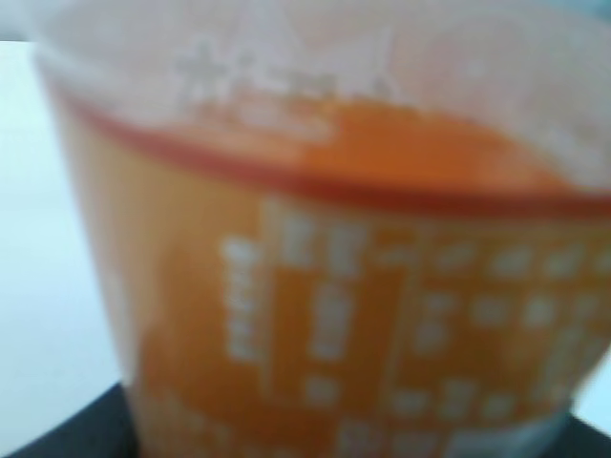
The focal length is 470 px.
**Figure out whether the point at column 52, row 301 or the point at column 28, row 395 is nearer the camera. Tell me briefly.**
The point at column 28, row 395 sits closer.

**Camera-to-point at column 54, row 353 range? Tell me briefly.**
That's 199 millimeters.

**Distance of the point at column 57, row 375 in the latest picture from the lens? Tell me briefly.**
Looks like 193 millimeters.

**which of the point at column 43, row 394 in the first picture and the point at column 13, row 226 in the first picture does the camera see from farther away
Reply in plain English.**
Looks like the point at column 13, row 226 in the first picture.

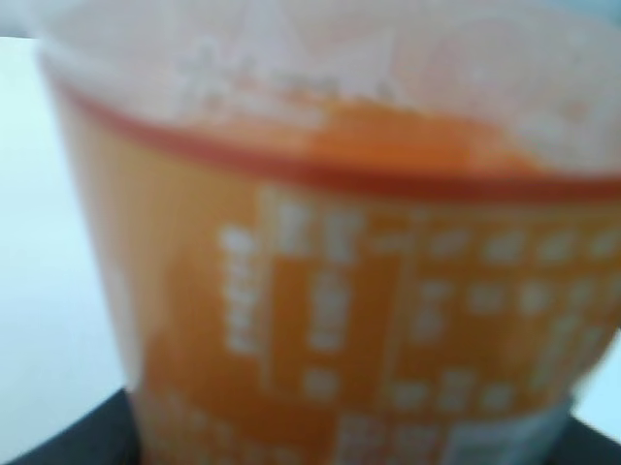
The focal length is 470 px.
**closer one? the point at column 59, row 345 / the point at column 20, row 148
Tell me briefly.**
The point at column 59, row 345 sits closer.

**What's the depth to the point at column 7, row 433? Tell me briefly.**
173 millimeters from the camera.

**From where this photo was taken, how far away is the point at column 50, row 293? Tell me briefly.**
Approximately 221 millimeters.

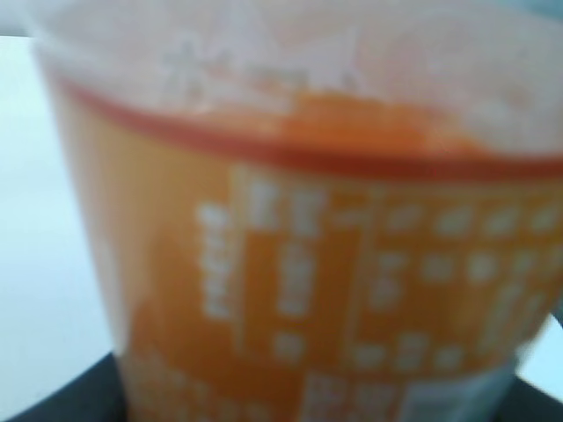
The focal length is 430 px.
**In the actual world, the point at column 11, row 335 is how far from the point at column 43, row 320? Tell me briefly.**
About 13 millimeters apart.

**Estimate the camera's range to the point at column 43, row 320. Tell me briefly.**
About 197 millimeters.

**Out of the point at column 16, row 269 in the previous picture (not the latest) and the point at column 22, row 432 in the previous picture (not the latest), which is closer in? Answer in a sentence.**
Pretty sure it's the point at column 22, row 432 in the previous picture (not the latest).

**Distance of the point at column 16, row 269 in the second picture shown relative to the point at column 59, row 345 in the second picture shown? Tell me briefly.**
It's about 50 millimeters.

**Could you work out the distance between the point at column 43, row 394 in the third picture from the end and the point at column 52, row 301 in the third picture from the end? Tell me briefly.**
approx 46 millimeters

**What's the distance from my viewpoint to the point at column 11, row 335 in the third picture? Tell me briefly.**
I'd say 190 millimeters.

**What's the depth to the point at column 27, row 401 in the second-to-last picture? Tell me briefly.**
Around 183 millimeters.

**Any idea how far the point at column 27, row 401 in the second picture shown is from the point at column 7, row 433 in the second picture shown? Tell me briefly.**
About 13 millimeters apart.

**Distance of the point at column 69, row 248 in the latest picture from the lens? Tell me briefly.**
That's 240 millimeters.

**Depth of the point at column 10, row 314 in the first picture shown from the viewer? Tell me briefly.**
Its depth is about 208 millimeters.

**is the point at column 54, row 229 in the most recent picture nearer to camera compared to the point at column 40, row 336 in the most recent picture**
No

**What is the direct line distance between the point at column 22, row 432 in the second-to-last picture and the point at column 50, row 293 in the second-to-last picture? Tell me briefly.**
Close to 65 millimeters.

